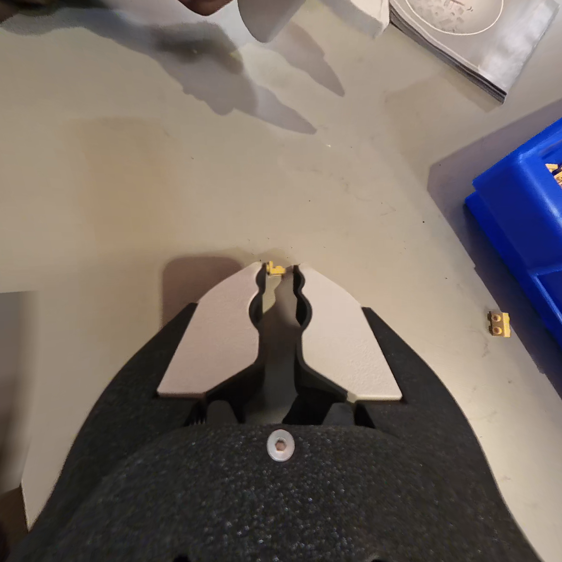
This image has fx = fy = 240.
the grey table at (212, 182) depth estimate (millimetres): 154
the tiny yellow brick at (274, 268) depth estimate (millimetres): 141
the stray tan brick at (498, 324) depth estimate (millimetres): 155
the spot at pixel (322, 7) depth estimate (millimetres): 187
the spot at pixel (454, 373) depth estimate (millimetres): 152
